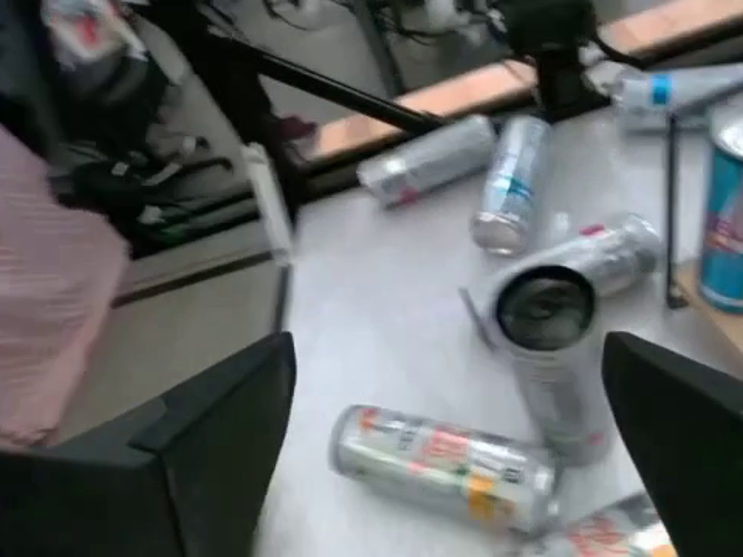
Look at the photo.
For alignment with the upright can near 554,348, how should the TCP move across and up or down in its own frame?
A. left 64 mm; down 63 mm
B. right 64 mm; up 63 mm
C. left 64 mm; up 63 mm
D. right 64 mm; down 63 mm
D
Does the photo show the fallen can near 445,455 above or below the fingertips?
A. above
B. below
B
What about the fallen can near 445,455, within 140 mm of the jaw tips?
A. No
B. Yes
A
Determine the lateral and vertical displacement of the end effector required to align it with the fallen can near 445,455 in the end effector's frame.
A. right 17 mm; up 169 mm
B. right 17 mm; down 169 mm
B
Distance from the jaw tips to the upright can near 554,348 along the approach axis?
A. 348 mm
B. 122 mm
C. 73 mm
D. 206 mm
B
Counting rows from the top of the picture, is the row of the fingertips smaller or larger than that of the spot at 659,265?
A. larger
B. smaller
A
